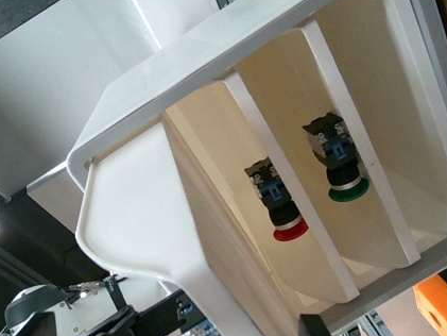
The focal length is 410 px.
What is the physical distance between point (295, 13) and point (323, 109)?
4.68 inches

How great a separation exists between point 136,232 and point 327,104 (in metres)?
0.239

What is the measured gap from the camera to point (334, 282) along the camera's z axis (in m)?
0.407

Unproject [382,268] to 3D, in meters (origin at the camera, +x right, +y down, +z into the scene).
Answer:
(0.158, 0.100, 0.414)

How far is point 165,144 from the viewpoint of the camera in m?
0.273

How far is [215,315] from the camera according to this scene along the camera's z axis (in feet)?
0.578

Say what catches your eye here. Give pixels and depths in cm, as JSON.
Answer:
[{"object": "red button", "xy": [276, 202], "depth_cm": 39.1}, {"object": "green button", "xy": [338, 160], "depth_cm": 37.4}]

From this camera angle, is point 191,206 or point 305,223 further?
point 305,223

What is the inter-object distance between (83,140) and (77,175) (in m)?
0.026

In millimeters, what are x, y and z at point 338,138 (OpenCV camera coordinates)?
(101, -26, 368)

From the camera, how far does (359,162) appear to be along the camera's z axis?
0.388m

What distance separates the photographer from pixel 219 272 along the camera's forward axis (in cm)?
17.5

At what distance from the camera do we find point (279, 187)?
15.23 inches

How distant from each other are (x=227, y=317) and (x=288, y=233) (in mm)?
234

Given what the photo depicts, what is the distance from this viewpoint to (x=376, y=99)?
0.411m

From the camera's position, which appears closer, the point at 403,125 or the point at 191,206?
the point at 191,206

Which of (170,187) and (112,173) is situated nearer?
(170,187)

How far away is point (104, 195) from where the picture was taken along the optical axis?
24.9 centimetres
